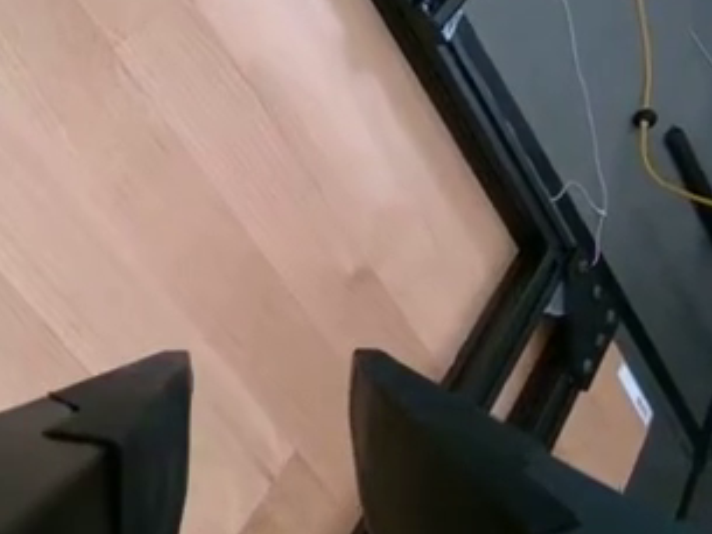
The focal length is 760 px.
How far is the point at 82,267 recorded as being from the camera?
28.5cm

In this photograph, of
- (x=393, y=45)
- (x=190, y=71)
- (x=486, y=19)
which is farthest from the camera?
(x=486, y=19)

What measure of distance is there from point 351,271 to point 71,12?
186mm

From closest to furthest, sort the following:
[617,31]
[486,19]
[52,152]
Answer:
[52,152], [486,19], [617,31]

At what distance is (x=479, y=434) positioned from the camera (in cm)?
8.4

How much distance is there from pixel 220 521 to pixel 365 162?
0.645 feet

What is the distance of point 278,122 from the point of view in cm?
36.7

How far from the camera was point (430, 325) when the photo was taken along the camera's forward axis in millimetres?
440

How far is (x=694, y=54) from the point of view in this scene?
2.657 meters

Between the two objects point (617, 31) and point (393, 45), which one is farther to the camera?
point (617, 31)

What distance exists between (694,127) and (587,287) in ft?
7.562

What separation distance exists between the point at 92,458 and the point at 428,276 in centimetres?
38.5

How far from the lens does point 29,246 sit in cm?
26.9

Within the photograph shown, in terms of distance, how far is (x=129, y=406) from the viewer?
3.09 inches

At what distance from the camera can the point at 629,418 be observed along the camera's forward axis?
0.606 meters

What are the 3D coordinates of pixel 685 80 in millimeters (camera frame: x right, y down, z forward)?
(1001, -583, 2594)

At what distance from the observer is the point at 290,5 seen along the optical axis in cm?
37.8

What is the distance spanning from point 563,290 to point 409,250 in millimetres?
125

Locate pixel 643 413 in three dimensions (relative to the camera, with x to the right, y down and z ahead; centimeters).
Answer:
(21.0, 11.0, 62.2)

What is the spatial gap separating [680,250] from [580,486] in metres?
2.548

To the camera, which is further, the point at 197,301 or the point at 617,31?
the point at 617,31

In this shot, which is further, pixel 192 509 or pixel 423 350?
pixel 423 350

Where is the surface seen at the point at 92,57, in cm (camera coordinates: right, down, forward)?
(-10.7, -8.6, 29.4)
